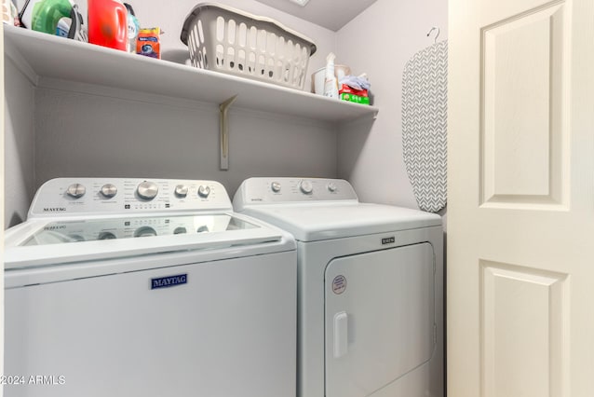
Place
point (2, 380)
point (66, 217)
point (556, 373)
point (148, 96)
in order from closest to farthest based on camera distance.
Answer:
point (2, 380) < point (556, 373) < point (66, 217) < point (148, 96)

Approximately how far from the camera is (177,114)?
1.58 metres

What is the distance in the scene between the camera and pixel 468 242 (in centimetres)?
113

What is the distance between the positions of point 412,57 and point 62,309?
184 cm

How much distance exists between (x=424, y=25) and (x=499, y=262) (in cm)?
128

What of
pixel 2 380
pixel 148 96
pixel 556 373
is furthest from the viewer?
pixel 148 96

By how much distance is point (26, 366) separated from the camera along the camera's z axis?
601 mm

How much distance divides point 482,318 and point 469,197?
0.46 m

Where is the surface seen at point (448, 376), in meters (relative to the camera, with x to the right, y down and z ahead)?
(0.64, 0.75, 1.22)

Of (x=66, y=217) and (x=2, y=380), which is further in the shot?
(x=66, y=217)

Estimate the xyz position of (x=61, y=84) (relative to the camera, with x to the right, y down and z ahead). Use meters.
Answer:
(-1.07, -0.52, 1.30)

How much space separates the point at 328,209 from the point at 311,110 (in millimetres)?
706

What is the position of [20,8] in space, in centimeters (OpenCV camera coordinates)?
(-101, -69, 105)

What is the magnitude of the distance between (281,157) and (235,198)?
1.63 feet

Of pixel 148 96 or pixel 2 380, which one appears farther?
pixel 148 96

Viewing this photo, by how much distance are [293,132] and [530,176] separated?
1.34 m

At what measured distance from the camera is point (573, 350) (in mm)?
897

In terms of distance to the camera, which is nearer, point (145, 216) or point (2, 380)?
point (2, 380)

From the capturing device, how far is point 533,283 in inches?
38.1

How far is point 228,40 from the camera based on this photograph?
53.9 inches

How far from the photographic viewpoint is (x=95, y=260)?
2.21 ft

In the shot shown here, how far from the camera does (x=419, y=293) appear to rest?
1.26 meters

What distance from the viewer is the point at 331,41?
2166 millimetres
